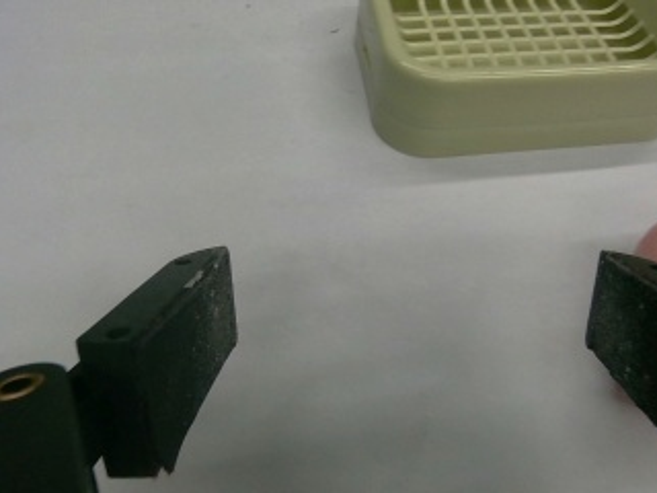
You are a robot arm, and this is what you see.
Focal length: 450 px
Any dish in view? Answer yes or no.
yes
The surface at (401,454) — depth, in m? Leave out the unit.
0.112
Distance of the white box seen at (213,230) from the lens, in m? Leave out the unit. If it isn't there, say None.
None
